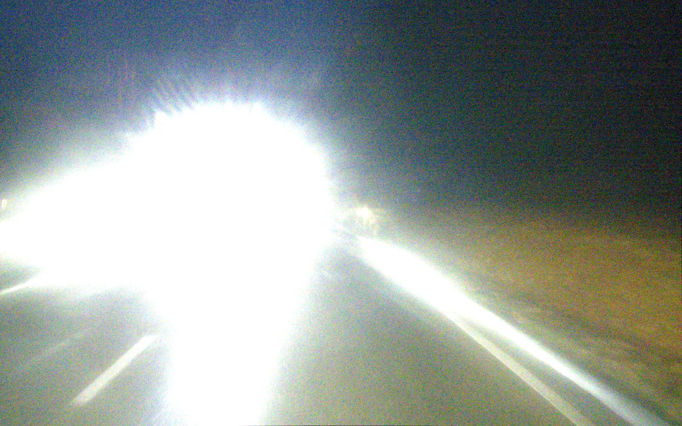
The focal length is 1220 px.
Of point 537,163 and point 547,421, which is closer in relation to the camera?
point 547,421

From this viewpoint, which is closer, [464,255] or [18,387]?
[18,387]

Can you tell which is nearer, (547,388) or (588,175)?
(547,388)

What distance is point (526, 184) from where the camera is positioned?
36.7m

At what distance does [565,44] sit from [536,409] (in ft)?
97.2

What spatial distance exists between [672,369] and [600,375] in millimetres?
671

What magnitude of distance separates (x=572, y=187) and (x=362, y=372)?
20.1 metres

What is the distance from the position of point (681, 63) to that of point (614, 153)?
4598 millimetres

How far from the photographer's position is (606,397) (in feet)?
30.1

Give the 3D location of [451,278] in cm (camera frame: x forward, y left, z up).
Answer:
(2081, -192, -119)

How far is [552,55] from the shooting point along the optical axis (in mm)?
33261

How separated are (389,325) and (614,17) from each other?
14066 mm

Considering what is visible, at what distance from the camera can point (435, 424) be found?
8.23 m

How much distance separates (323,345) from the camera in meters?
12.3

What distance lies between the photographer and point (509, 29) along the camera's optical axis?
1455 inches

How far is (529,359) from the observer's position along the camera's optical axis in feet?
37.1

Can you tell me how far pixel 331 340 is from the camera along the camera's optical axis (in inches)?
501

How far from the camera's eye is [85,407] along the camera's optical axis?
8651 millimetres

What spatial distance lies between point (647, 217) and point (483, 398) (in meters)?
9.55

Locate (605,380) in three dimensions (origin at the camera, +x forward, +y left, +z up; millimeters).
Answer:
(9483, -2074, -1329)

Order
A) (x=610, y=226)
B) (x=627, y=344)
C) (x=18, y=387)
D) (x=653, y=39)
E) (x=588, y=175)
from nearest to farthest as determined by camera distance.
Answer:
(x=18, y=387) < (x=627, y=344) < (x=610, y=226) < (x=653, y=39) < (x=588, y=175)

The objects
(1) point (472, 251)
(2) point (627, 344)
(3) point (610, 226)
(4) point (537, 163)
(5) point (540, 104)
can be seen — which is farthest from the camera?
(5) point (540, 104)

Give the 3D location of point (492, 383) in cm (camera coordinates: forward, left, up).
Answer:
(985, -124, -140)
